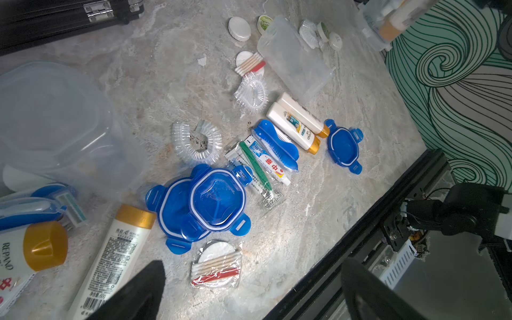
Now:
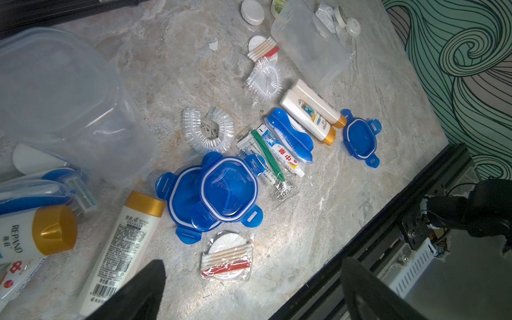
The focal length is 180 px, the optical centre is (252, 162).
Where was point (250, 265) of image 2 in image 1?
[238, 272]
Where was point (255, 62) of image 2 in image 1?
[242, 77]
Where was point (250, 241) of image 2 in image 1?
[238, 248]
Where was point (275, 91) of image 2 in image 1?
[262, 103]
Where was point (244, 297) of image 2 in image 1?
[233, 304]
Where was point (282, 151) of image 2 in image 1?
[268, 161]
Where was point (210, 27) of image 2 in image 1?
[199, 44]
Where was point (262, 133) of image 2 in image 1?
[249, 144]
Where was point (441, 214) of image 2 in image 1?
[418, 215]
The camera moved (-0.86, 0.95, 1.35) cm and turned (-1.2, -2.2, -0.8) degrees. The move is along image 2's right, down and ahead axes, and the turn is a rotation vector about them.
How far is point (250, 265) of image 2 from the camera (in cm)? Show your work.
Same point in image 1: (238, 272)
Lens distortion: small, but non-square pixels can throw off triangulation
Depth ≈ 25.9 cm
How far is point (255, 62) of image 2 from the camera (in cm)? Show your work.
Same point in image 1: (242, 77)
Lens distortion: small, but non-square pixels can throw off triangulation
Depth ≈ 32.6 cm
